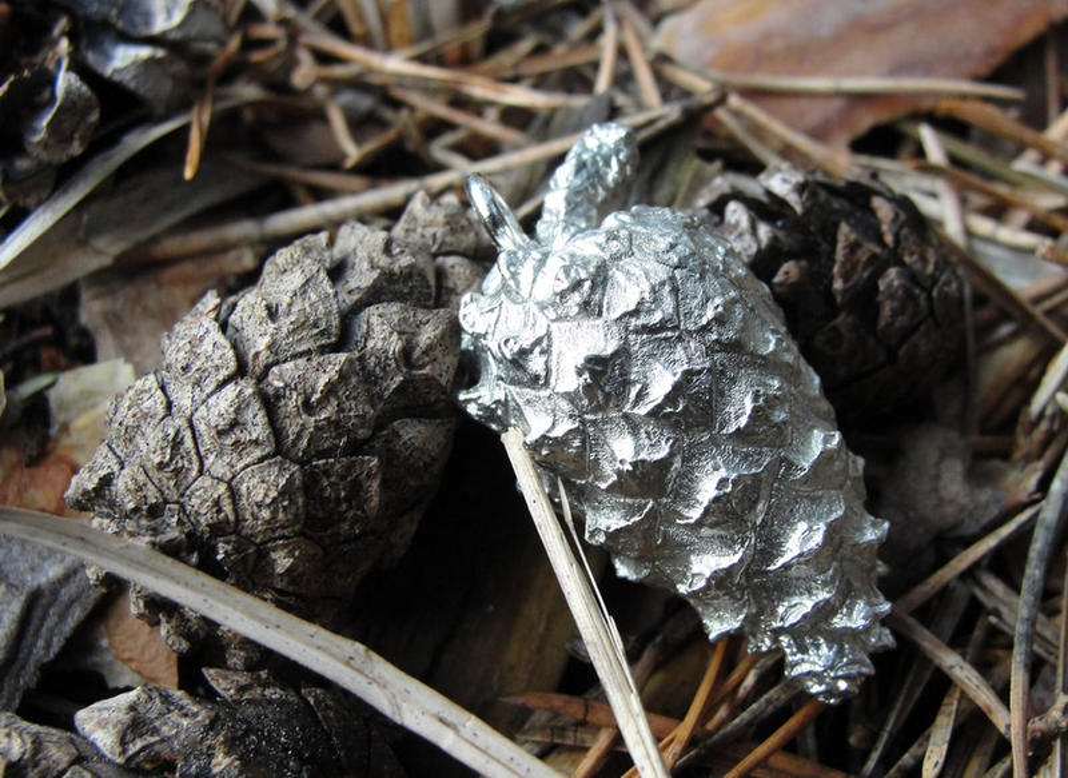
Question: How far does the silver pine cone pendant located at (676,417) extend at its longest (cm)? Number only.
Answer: 4.0

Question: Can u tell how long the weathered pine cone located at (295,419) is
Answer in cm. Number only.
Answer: 3.3

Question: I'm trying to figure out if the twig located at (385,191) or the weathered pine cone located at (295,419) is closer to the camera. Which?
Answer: weathered pine cone

